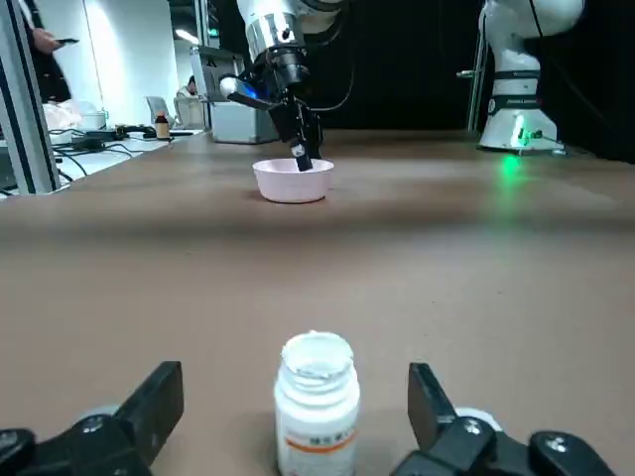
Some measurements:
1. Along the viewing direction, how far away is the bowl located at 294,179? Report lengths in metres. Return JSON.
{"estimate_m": 0.524}
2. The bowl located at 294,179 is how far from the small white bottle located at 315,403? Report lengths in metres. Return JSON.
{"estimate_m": 0.412}
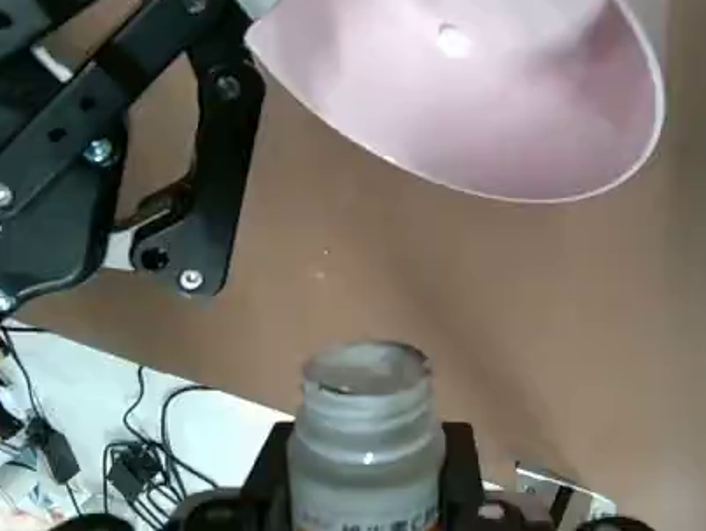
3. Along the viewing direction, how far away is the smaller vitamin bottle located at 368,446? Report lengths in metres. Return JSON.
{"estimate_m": 0.127}
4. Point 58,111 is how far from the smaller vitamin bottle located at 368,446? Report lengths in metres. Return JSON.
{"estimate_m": 0.087}
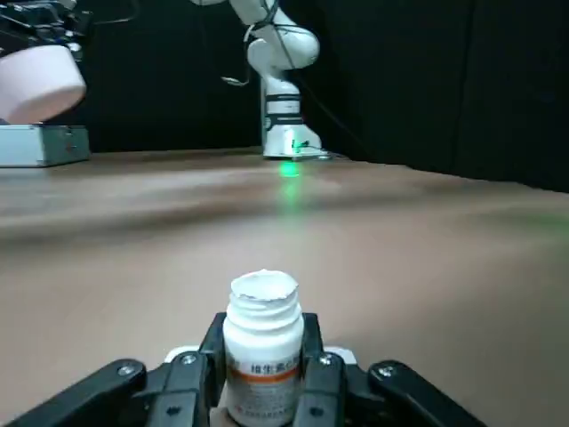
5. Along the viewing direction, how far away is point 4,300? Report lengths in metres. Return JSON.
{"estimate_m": 0.240}
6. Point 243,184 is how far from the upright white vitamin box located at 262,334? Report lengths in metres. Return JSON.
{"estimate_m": 0.573}
